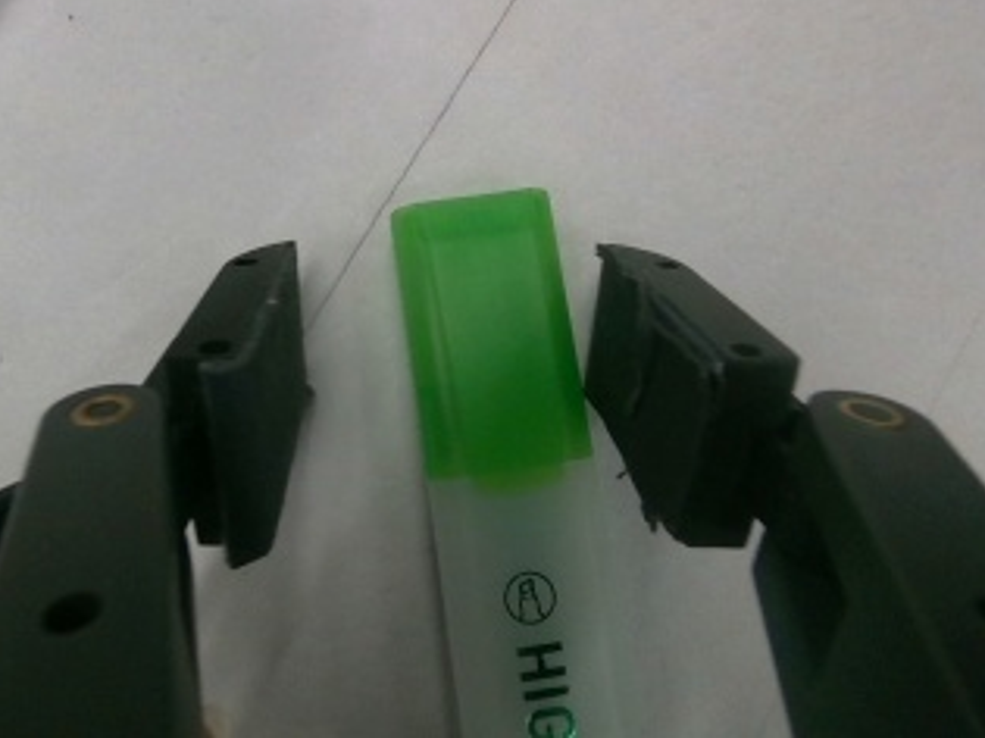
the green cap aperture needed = 2.3 centimetres.
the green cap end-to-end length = 4.0 centimetres.
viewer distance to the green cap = 9.3 centimetres.
